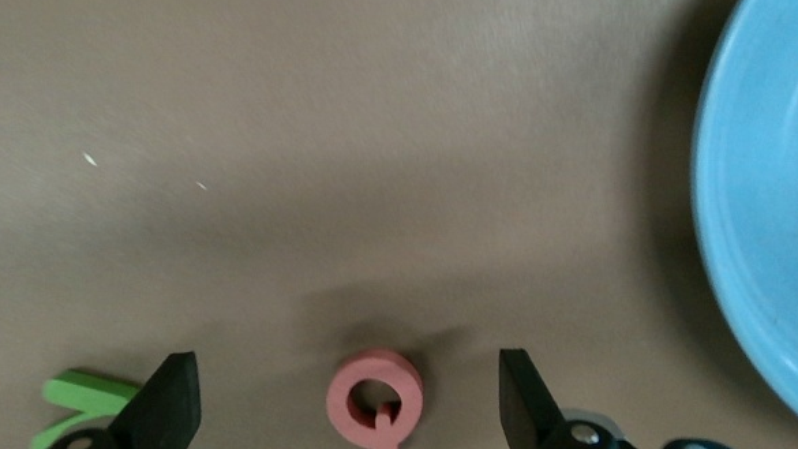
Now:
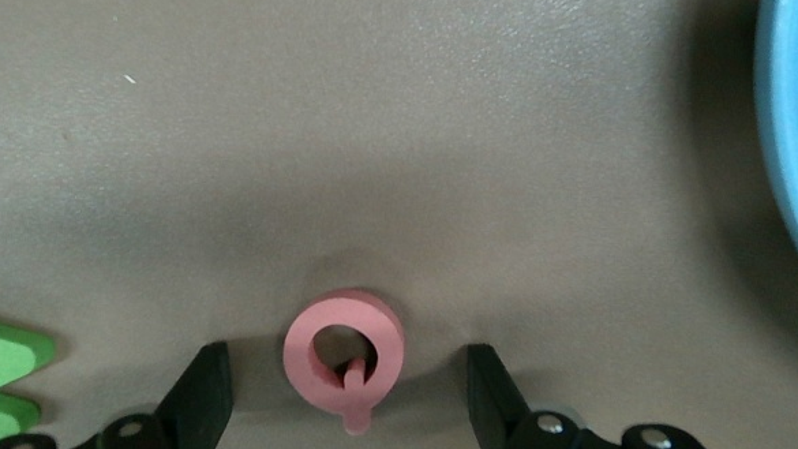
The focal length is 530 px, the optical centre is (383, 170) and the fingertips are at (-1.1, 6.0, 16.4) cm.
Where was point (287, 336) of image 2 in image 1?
[329, 389]
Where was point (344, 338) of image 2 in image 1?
[375, 392]
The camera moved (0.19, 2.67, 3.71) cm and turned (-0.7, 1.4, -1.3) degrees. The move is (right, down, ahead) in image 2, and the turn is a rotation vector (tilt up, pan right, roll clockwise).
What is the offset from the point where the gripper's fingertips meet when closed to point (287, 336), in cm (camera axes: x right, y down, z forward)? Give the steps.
Match in image 1: (329, 389)
Lens distortion: small
Without the rotation = (329, 389) rotated by (0.7, -1.4, 1.3) degrees = (311, 381)
Shift in y = 381 - 336 = 45 px
Pixels from centre = 381 - 170 = 211 px
Depth = (focal length × move down - pixels from centre × move ahead) / shift = (530 × 2.67 - 211 × 3.71) / 45 = (1415.1 - 782.81) / 45 = 632.29 / 45 = 14.1 cm
Right of the camera = (x - centre x) × depth / focal length = (287 - 383) × 14.1 / 530 = -2.6 cm
Down from the camera = (y - centre y) × depth / focal length = (336 - 170) × 14.1 / 530 = 4.4 cm
Offset = (right, down, depth) - fingertips = (-2.6, 4.4, 14.1) - (-1.1, 6.0, 16.4) = (-1.5, -1.6, -2.3) cm
If I closed now, would that point be between the fingertips? maybe
